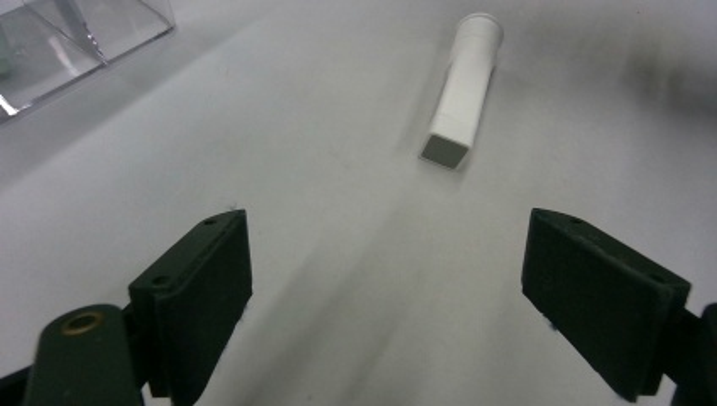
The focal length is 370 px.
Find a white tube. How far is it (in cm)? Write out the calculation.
Position in the image: (479, 38)
Opposite edges: (445, 84), (484, 96)
Apparent size = sqrt((484 - 445)^2 + (96 - 84)^2) = 41 px
Physical size ≈ 1.9 cm
Distance = focal length * physical size / apparent size = 370 * 1.9 / 41 = 17.1 cm
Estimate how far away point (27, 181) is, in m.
0.138
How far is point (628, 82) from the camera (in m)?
0.233
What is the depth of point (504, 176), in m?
0.178
